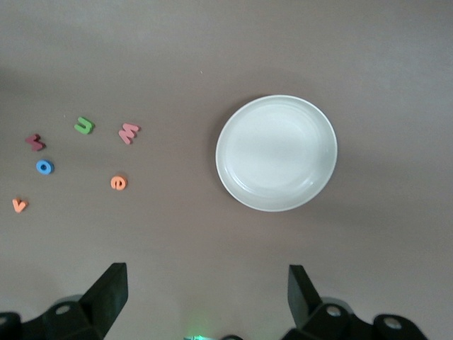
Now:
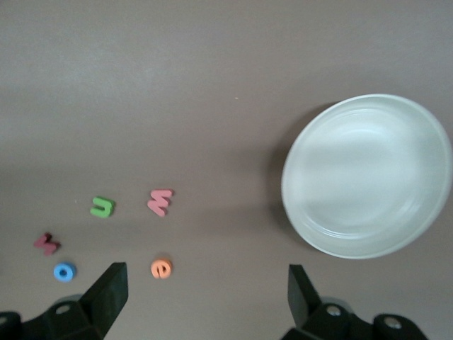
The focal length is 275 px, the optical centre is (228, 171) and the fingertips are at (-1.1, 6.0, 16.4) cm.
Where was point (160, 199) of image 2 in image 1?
[128, 131]
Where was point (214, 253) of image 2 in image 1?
[160, 181]
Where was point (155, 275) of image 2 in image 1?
[112, 186]
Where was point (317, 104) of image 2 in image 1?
[257, 92]
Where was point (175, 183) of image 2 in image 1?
[143, 122]
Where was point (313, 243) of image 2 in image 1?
[232, 193]
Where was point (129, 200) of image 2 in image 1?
[105, 126]
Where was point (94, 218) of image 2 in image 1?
[76, 132]
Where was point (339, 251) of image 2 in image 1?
[250, 203]
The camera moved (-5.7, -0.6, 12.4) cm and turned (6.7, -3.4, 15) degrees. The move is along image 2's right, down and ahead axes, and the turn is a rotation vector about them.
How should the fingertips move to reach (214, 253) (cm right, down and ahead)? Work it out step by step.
In image 1: (160, 181)
Lens distortion: small
Corrected for the turn = (160, 181) rotated by (-6.7, 3.4, -15) degrees = (185, 228)
Disparity in x = 185 - 214 = -29 px
Pixels from centre = 185 - 228 = -43 px
Depth = (focal length * move right - pixels from centre * move ahead) / disparity = (275 * (-5.7) - (-43) * 12.4) / (-29) = (-1567.5 - (-533.2)) / (-29) = -1034.3 / (-29) = 35.7 cm
Right of the camera = (x - centre x) * depth / focal length = (214 - 228) * 35.7 / 275 = -1.8 cm
Down from the camera = (y - centre y) * depth / focal length = (253 - 171) * 35.7 / 275 = 10.6 cm
Offset = (right, down, depth) - fingertips = (-1.8, 10.6, 35.7) - (-1.1, 6.0, 16.4) = (-0.7, 4.6, 19.3) cm
Between the fingers? no
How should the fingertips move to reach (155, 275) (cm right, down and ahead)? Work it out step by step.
In image 1: (112, 186)
Lens distortion: small
Corrected for the turn = (112, 186) rotated by (-6.7, 3.4, -15) degrees = (140, 245)
Disparity in y = 245 - 275 = -30 px
Pixels from centre = 245 - 171 = 74 px
Depth = (focal length * move down - pixels from centre * move ahead) / disparity = (275 * (-0.6) - 74 * 12.4) / (-30) = (-165 - 917.6) / (-30) = -1082.6 / (-30) = 36.1 cm
Right of the camera = (x - centre x) * depth / focal length = (155 - 228) * 36.1 / 275 = -9.6 cm
Down from the camera = (y - centre y) * depth / focal length = (275 - 171) * 36.1 / 275 = 13.7 cm
Offset = (right, down, depth) - fingertips = (-9.6, 13.7, 36.1) - (-1.1, 6.0, 16.4) = (-8.5, 7.7, 19.7) cm
Between the fingers? no
